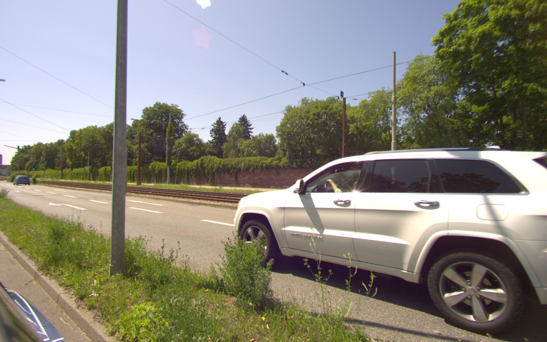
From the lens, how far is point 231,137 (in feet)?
227

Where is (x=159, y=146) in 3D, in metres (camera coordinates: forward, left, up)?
(50.76, 19.75, 4.14)

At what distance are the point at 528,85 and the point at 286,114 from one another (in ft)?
62.3

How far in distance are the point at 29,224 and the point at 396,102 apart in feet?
72.0

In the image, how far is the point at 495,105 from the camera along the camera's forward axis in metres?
18.5

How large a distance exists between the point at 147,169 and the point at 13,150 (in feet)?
81.1

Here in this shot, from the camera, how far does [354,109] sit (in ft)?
85.5

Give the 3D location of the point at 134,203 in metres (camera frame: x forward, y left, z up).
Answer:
(17.23, 8.17, -1.89)

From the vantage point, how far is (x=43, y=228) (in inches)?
289

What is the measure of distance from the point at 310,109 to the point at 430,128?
963 cm

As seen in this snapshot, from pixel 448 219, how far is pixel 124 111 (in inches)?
161

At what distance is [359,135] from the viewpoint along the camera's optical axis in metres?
24.4

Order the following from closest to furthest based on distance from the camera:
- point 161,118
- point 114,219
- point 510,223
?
point 510,223 → point 114,219 → point 161,118

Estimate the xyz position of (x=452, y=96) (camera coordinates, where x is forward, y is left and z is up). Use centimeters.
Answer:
(2064, -1240, 504)

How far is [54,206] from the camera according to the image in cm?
1463

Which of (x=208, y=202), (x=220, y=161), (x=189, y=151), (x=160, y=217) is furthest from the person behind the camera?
(x=189, y=151)

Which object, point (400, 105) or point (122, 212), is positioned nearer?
point (122, 212)

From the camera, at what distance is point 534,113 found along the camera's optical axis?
58.5ft

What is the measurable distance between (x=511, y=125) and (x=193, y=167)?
32.7 m

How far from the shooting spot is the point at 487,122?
1898 cm

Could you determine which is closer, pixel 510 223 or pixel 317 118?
pixel 510 223

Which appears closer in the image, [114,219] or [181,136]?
[114,219]

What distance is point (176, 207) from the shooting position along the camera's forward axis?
52.1 ft
